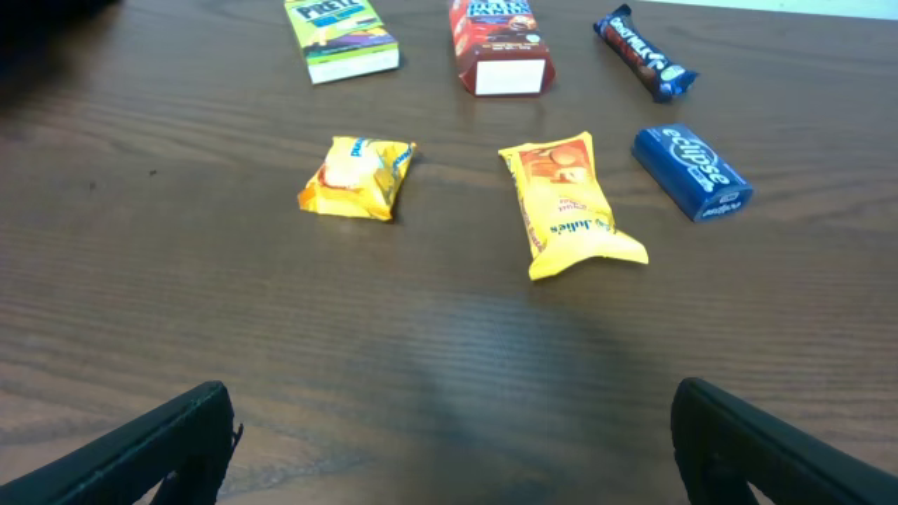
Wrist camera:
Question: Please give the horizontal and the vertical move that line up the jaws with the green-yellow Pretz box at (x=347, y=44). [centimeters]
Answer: 8.4 to the left, 7.1 up

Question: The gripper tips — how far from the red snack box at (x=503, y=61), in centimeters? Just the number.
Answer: 32.6

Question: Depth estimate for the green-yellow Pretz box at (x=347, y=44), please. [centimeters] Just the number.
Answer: 38.1

